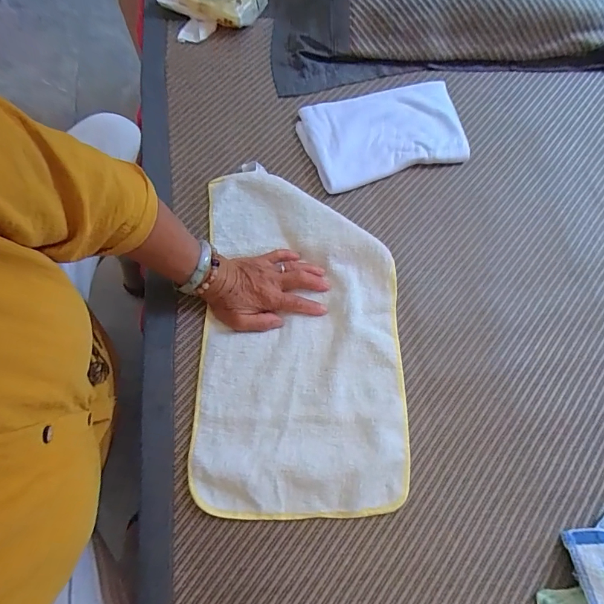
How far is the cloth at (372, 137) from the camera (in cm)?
60.1
